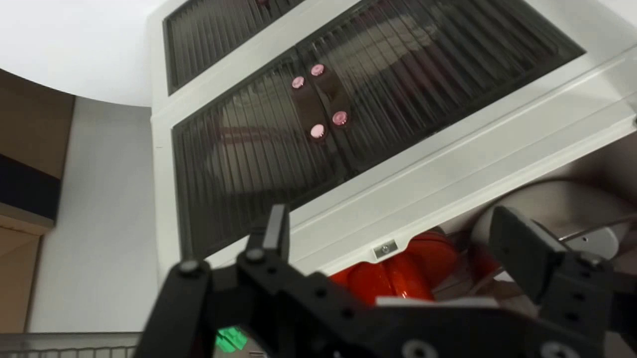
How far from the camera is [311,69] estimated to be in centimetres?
40.7

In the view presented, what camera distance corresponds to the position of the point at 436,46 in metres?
0.34

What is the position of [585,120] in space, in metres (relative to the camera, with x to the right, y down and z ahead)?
(0.180, -0.041, 0.248)

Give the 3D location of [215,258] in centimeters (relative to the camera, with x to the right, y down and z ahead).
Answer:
(-10.1, 7.5, 34.9)

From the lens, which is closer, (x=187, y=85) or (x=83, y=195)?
(x=187, y=85)

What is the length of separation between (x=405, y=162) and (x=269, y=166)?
0.14 metres

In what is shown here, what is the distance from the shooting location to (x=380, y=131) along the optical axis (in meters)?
0.33

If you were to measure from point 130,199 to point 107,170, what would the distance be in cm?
19.3

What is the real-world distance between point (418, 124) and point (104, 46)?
654 millimetres

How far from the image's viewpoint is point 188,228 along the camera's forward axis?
38.6 centimetres

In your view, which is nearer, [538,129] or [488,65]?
[538,129]

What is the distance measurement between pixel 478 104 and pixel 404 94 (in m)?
0.07

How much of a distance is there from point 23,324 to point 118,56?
78.5 centimetres

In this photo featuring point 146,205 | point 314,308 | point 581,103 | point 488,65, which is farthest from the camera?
point 146,205

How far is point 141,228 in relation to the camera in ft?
3.25

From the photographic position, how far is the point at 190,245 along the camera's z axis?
0.37 metres

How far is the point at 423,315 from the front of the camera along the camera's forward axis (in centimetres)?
9.2

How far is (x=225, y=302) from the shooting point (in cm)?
11.0

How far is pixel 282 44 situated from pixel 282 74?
5.1cm

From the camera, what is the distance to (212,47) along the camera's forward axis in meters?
0.52

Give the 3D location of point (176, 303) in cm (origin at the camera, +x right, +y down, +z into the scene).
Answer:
(-3.6, 3.1, 9.2)

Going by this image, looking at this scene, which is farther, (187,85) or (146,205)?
(146,205)

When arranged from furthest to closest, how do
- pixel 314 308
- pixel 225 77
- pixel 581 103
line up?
1. pixel 225 77
2. pixel 581 103
3. pixel 314 308
